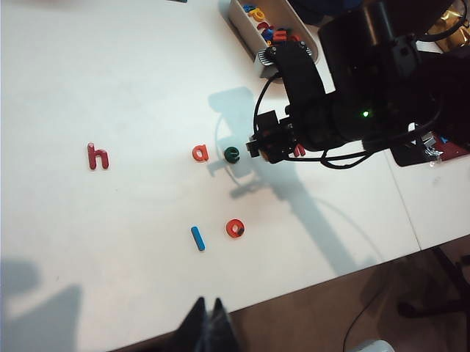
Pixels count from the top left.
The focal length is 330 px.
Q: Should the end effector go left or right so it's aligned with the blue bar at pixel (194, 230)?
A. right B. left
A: B
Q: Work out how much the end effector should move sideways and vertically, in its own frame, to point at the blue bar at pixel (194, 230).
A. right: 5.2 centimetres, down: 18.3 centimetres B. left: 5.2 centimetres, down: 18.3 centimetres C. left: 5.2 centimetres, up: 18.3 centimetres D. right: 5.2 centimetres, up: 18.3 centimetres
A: B
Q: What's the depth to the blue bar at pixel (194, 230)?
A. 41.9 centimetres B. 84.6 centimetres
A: A
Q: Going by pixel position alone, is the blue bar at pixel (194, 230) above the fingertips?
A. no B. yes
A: B
